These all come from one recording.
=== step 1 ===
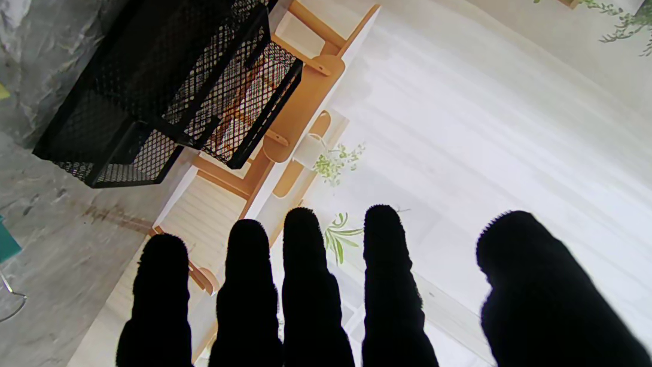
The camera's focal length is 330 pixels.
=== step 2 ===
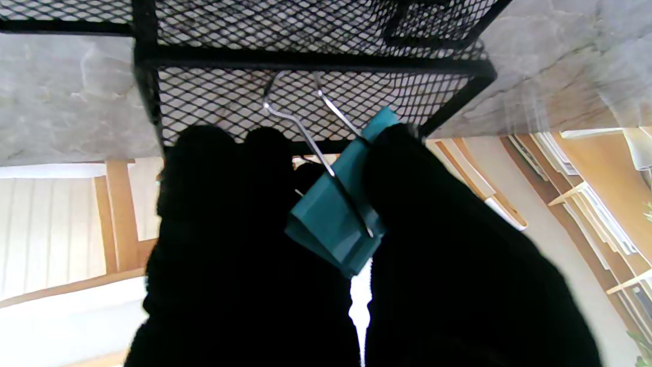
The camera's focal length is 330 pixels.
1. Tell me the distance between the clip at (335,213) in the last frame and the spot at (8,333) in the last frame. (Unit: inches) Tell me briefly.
Estimated: 11.0 in.
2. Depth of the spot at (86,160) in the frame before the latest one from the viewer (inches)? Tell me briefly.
8.3 in.
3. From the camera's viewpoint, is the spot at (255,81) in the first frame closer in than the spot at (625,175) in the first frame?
Yes
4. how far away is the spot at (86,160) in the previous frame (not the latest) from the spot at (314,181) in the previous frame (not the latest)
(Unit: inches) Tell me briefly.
Roughly 12.1 in.
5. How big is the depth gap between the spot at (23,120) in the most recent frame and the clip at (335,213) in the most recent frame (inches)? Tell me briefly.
The spot at (23,120) in the most recent frame is farther by 5.0 in.
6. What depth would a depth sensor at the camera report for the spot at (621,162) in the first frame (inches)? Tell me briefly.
It's about 16.9 in away.
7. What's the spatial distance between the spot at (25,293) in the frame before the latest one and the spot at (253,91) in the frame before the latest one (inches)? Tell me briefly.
It's about 10.7 in.
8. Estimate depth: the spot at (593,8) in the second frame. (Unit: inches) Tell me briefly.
It's about 9.2 in away.
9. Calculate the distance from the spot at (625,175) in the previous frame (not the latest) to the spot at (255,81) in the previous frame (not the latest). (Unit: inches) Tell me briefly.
Around 19.3 in.
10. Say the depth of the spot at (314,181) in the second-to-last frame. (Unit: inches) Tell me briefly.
It's about 19.1 in away.
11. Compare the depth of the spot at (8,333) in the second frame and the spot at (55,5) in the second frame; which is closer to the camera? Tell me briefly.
The spot at (55,5) in the second frame, I think.
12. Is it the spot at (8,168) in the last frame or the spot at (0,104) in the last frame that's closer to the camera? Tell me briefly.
I'd say the spot at (0,104) in the last frame.
